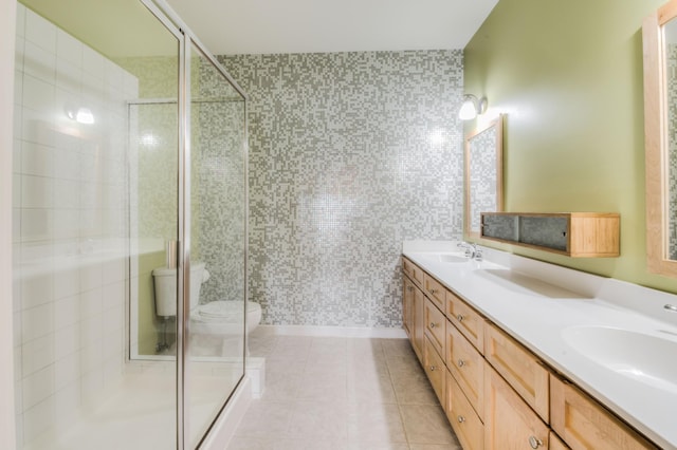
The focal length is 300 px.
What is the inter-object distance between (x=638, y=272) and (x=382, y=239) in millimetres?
1796

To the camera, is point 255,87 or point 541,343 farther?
point 255,87

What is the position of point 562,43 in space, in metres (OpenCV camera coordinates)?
(1.16, -0.94, 1.55)

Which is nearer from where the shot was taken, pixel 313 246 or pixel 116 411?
pixel 116 411

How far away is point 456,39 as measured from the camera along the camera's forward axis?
102 inches

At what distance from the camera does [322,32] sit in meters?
2.49

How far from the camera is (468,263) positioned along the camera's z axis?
2256 mm

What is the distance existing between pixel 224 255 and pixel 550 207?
2.07 meters

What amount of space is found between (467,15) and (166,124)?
2289 mm

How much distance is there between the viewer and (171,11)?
3.79 feet

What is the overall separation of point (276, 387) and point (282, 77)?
102 inches

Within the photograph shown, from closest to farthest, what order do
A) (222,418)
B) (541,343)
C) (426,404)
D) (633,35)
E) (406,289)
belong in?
(541,343)
(633,35)
(222,418)
(426,404)
(406,289)

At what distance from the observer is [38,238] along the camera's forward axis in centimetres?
134

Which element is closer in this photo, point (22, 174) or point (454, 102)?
point (22, 174)

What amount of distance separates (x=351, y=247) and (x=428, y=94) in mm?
1582

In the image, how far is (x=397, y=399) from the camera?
1.85 m

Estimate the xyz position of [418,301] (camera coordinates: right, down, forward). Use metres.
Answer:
(0.58, 0.56, 2.18)

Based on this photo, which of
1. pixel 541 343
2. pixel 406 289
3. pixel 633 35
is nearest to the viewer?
pixel 541 343

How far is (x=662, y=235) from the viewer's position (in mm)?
1038

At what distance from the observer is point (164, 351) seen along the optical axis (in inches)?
69.1

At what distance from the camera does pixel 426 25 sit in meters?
2.41

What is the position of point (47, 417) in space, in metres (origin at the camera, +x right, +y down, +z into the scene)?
(-1.33, 0.88, 1.37)

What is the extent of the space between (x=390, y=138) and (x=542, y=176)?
4.43 ft
